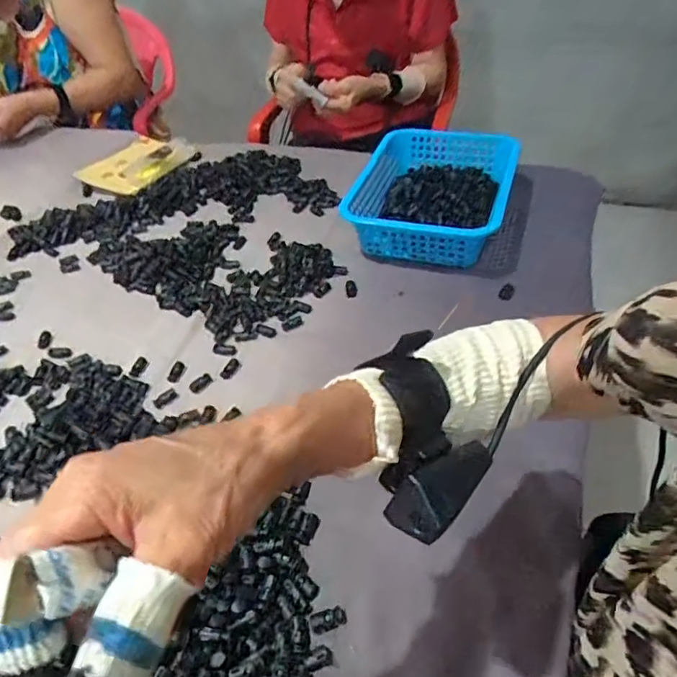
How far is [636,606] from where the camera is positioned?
32.3cm

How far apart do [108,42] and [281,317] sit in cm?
95.6

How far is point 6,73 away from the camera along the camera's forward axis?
1.308 metres

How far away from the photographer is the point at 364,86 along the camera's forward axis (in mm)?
1058

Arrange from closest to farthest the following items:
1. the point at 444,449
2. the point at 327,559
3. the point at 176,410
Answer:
the point at 444,449
the point at 327,559
the point at 176,410

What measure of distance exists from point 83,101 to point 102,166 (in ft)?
1.237

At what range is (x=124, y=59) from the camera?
4.293 ft

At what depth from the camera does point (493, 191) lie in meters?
0.832

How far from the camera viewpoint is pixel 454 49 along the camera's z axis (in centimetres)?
134.2

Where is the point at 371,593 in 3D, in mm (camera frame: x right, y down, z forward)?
(28, 217, 467)

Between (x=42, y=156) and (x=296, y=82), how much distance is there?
557 mm

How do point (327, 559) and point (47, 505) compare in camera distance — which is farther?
point (327, 559)

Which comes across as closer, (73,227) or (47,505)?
(47,505)

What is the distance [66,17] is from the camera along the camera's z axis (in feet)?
3.970

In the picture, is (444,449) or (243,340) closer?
(444,449)

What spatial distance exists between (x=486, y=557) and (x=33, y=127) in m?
1.304

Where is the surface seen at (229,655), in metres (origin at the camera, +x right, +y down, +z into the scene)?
(-0.083, 0.241, 0.418)

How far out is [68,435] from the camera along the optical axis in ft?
1.890

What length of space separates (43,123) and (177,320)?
81.6 centimetres

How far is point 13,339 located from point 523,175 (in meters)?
0.837

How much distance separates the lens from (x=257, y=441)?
22.8 cm

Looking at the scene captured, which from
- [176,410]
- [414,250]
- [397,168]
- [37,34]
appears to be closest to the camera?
[176,410]

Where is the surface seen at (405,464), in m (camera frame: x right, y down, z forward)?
(0.036, 0.067, 0.294)
